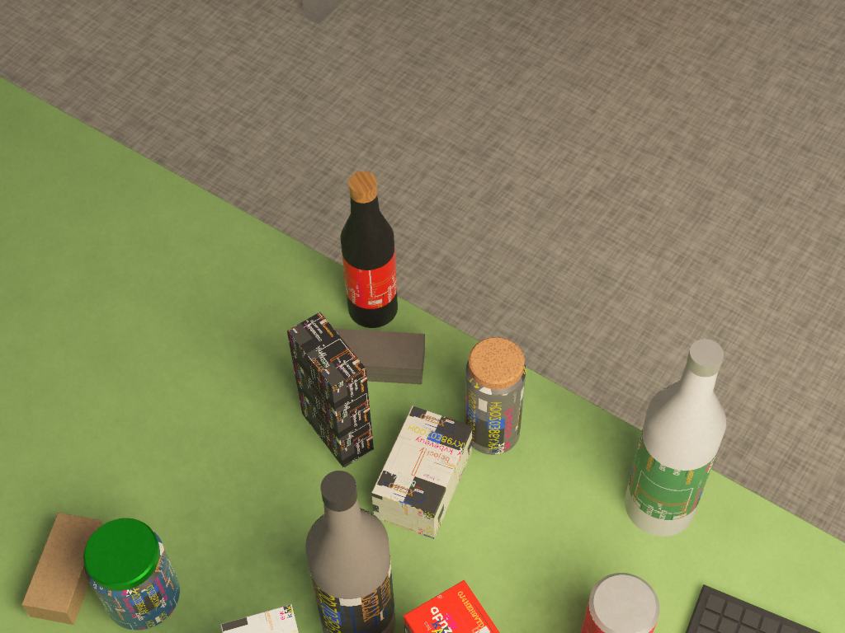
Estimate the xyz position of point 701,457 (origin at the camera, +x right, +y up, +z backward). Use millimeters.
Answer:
(267, -136, -1213)

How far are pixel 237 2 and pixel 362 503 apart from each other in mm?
1905

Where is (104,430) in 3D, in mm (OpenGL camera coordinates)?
(-361, -130, -1438)

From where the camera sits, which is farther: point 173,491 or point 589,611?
point 173,491

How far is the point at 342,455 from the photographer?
138.1cm

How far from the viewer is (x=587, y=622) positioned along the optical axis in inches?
47.53

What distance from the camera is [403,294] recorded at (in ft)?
8.197

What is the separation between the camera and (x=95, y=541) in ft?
4.057

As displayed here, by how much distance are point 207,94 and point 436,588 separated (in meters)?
1.759

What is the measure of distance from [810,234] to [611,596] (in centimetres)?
157.0

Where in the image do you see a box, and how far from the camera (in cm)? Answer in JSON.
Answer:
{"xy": [61, 571], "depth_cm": 130.4}

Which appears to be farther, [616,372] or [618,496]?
[616,372]

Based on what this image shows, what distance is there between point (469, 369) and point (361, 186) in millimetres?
225

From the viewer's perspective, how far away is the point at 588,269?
252.7 cm

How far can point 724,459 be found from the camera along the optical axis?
89.72 inches

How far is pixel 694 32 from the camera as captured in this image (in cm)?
291.0

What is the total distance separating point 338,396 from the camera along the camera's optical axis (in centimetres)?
128.5

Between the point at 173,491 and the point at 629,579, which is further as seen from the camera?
the point at 173,491
